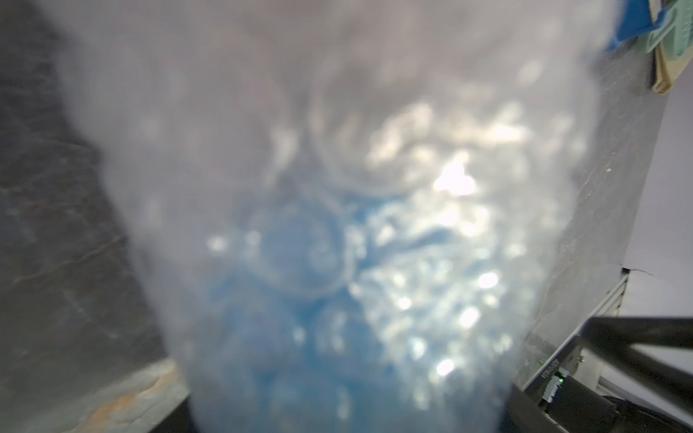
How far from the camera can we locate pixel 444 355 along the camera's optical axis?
0.365ft

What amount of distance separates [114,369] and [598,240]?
47.8 centimetres

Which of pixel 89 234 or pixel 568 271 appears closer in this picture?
pixel 89 234

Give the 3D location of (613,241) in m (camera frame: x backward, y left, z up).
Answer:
(-0.356, -0.387, -0.037)

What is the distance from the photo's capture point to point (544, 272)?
257 mm

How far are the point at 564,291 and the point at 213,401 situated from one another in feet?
1.267

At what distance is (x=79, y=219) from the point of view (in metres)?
0.075

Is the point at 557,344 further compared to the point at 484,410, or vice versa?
the point at 557,344

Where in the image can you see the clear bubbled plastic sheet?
(375, 149)

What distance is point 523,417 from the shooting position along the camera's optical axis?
6.0 centimetres

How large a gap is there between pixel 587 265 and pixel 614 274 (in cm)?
15.4

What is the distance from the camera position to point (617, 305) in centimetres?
47.0

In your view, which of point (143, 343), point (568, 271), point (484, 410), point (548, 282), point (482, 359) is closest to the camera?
point (484, 410)

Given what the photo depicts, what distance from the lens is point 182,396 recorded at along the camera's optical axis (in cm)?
10.1

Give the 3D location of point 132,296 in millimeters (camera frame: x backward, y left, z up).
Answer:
(-85, 76, -27)

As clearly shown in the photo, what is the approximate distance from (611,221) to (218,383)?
47.9cm

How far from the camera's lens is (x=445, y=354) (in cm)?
11.1

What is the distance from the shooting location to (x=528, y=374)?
306 mm
